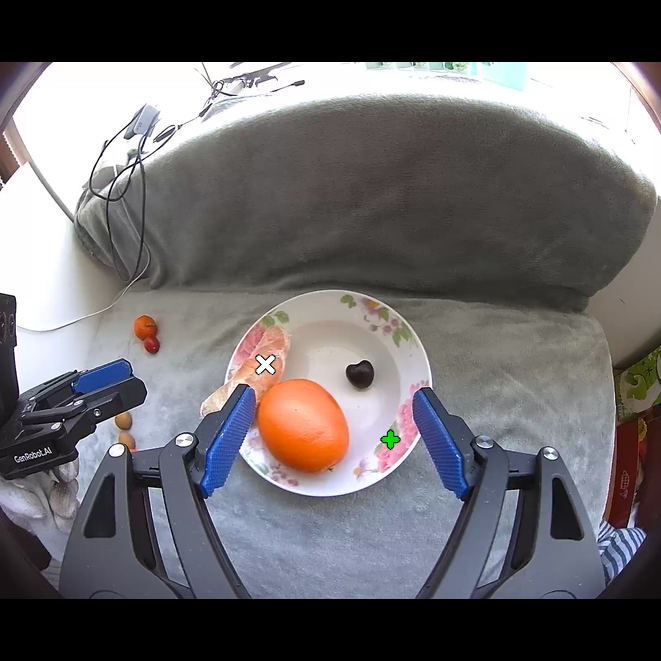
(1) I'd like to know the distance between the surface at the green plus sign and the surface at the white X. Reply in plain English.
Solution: The 3D distance between the surface at the green plus sign and the surface at the white X comes to 116 mm.
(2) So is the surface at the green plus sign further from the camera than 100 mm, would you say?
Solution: yes
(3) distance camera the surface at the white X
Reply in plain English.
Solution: The camera depth at the surface at the white X is 202 mm.
